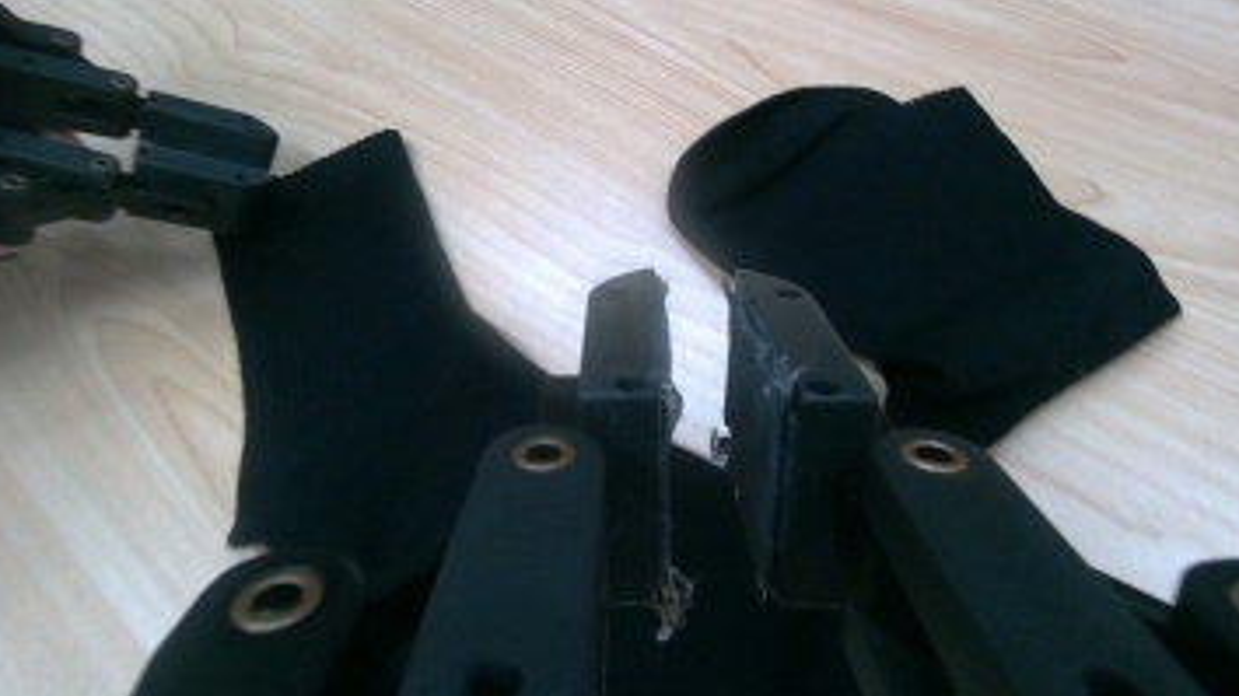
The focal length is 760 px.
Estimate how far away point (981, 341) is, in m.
0.211
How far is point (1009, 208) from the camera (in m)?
0.229
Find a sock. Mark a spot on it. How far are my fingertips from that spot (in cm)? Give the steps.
Where the fingertips would meet: pixel (678, 348), depth ≈ 11.2 cm
Sock: pixel (869, 197), depth ≈ 23.8 cm
Ahead = object depth − fingertip depth = 23.8 − 11.2 = 12.6 cm
Right of the fingertips ≈ 7.0 cm
Down from the fingertips ≈ -4.0 cm
Total distance = √(ahead² + right² + down²) = √(12.6² + 7.0² + (-4.0)²) = 15.0 cm
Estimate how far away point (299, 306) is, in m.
0.246
